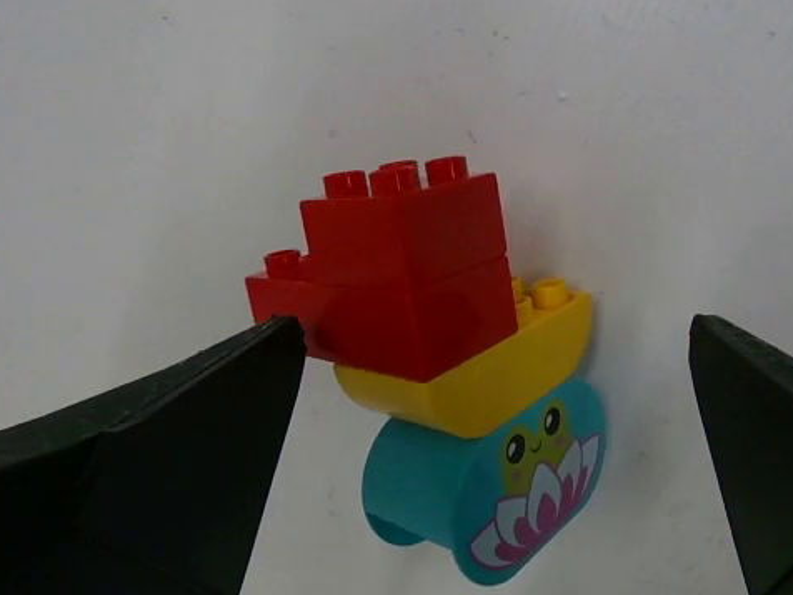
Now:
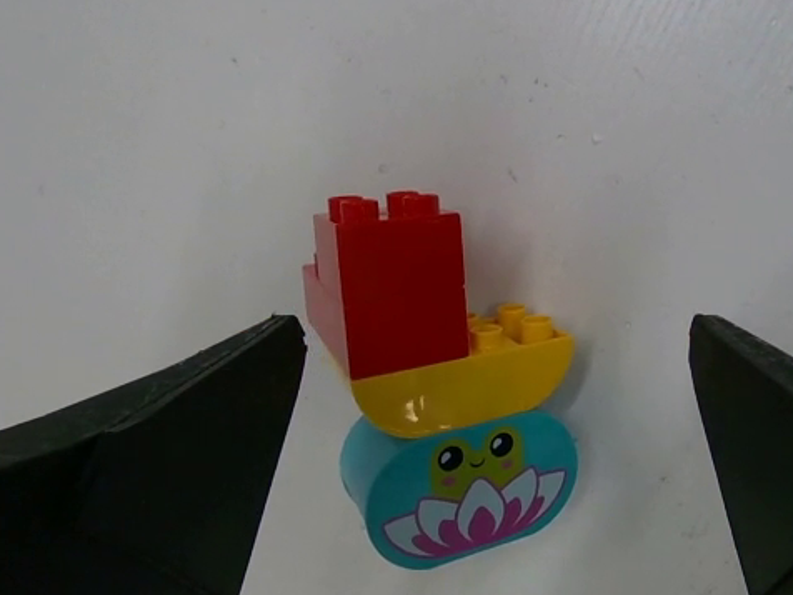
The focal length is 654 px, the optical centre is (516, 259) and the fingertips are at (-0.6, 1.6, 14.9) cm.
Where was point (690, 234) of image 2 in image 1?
[669, 196]
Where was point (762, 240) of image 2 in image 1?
[744, 202]
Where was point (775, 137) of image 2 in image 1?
[756, 88]
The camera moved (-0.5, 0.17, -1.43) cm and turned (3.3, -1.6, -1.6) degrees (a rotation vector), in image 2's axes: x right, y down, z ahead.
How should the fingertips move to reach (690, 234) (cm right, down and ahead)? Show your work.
Match in image 1: (669, 196)
Lens distortion: small
Corrected for the turn = (669, 196) rotated by (-3.3, 1.6, 1.6) degrees = (689, 238)
Disparity in y = 238 - 234 = 4 px, too small to triangulate
Estimated depth ≈ 18.9 cm
Right of the camera = (x - centre x) × depth / focal length = (690 - 516) × 18.9 / 654 = 5.0 cm
Down from the camera = (y - centre y) × depth / focal length = (234 - 259) × 18.9 / 654 = -0.7 cm
Offset = (right, down, depth) - fingertips = (5.0, -0.7, 18.9) - (-0.6, 1.6, 14.9) = (5.6, -2.3, 4.0) cm
Between the fingers? no
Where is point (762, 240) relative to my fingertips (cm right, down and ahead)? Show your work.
Match in image 1: (744, 202)
Lens distortion: small
Corrected for the turn = (744, 202) rotated by (-3.3, 1.6, 1.6) degrees = (765, 246)
Disparity in y = 246 - 240 = 6 px, too small to triangulate
Estimated depth ≈ 18.3 cm
Right of the camera = (x - centre x) × depth / focal length = (762 - 516) × 18.3 / 654 = 6.9 cm
Down from the camera = (y - centre y) × depth / focal length = (240 - 259) × 18.3 / 654 = -0.5 cm
Offset = (right, down, depth) - fingertips = (6.9, -0.5, 18.3) - (-0.6, 1.6, 14.9) = (7.5, -2.1, 3.4) cm
Between the fingers? no
